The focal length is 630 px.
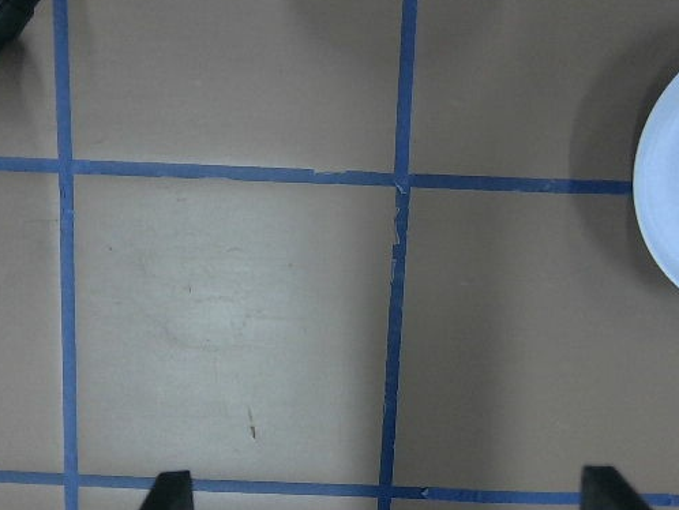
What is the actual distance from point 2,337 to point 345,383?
25.9 centimetres

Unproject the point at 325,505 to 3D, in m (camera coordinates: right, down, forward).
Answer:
(-0.011, 0.195, 0.492)

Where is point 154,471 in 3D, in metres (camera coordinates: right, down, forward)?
(-0.143, 0.167, 0.486)

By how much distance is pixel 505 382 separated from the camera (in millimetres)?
479

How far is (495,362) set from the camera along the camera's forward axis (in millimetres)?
476

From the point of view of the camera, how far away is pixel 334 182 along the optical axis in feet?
1.490

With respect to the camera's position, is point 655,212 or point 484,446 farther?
point 484,446

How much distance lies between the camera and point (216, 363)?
474mm

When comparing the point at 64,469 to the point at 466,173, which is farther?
the point at 64,469

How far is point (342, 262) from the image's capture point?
0.463 metres

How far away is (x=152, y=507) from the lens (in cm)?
12.7

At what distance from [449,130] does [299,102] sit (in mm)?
108

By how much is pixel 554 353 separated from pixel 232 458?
10.12 inches

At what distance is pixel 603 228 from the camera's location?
1.515 ft

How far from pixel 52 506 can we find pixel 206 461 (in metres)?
0.127

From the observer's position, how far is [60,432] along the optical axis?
18.93 inches

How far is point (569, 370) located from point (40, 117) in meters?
0.427

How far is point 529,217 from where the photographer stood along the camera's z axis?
1.508 feet

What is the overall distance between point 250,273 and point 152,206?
0.280ft

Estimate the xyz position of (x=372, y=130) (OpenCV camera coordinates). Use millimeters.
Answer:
(24, -89, 449)

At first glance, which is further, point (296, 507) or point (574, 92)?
point (296, 507)
